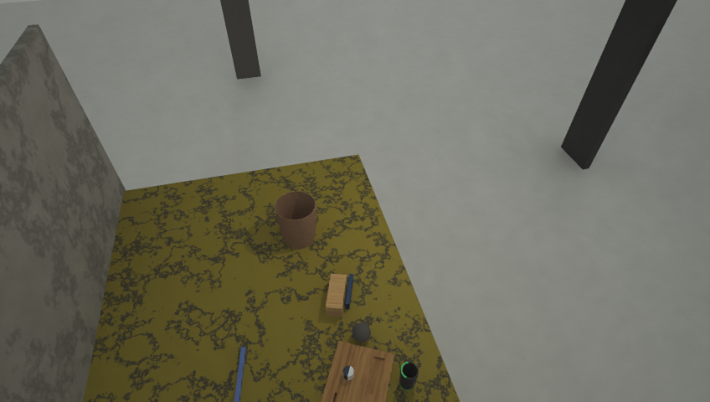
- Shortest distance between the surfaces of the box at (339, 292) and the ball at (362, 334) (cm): 4 centimetres
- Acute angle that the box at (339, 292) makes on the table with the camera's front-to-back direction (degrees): 5°
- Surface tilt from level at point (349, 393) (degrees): 0°
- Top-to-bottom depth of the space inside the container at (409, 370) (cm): 5 centimetres
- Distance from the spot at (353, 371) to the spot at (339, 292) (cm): 18 centimetres
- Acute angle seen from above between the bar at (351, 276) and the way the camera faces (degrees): 6°
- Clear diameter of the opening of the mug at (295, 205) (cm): 10 centimetres
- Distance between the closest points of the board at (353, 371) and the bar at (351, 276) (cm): 8 centimetres
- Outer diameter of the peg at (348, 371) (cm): 2 centimetres
